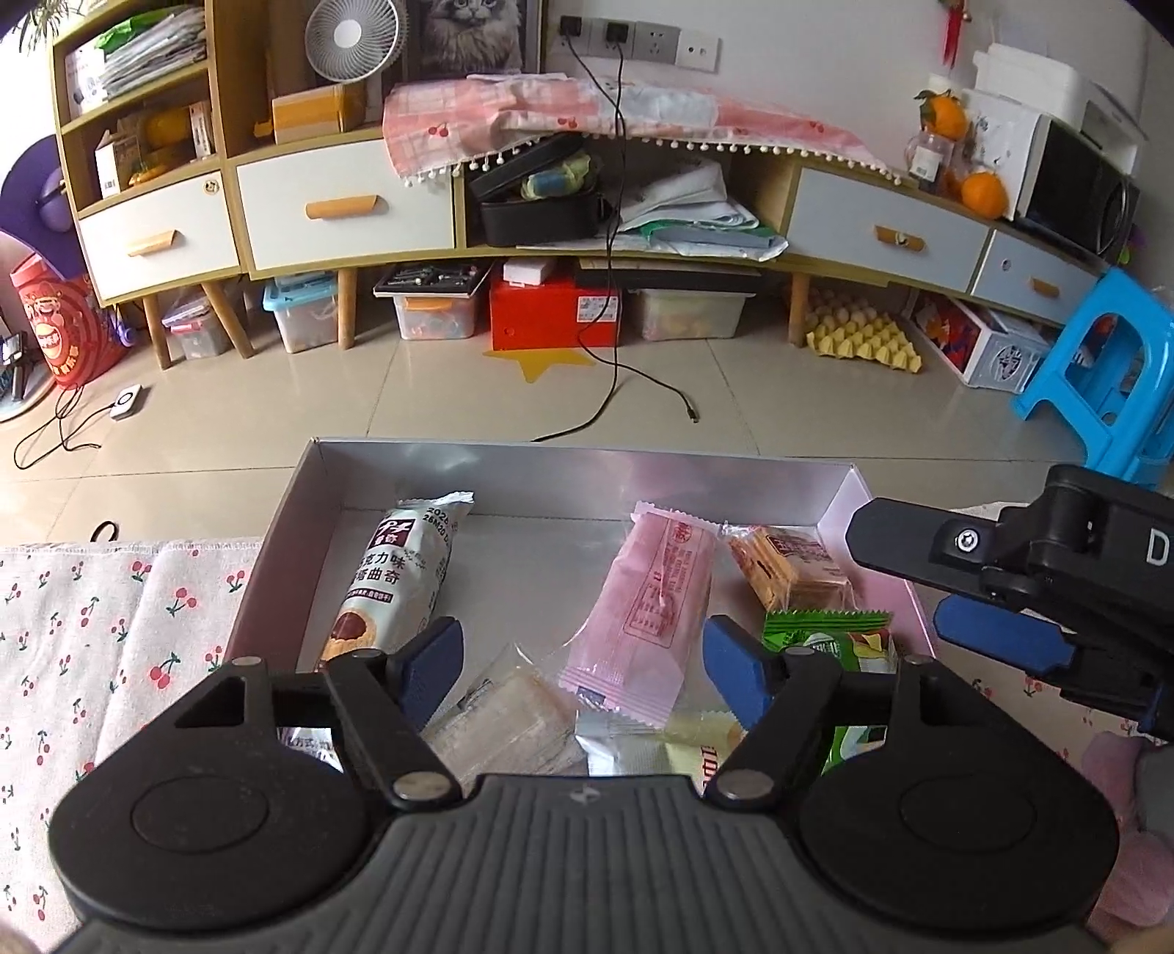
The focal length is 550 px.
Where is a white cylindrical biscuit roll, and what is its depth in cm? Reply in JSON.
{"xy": [400, 580], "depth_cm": 18.4}
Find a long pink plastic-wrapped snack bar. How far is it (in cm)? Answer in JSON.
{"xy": [646, 613], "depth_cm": 18.1}
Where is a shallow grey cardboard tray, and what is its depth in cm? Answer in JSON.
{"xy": [573, 467], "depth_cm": 23.3}
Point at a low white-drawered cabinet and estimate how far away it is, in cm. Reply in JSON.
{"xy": [345, 206], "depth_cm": 69.3}
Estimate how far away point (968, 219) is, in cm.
75.1
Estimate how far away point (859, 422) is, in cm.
87.4
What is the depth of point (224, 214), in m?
0.66
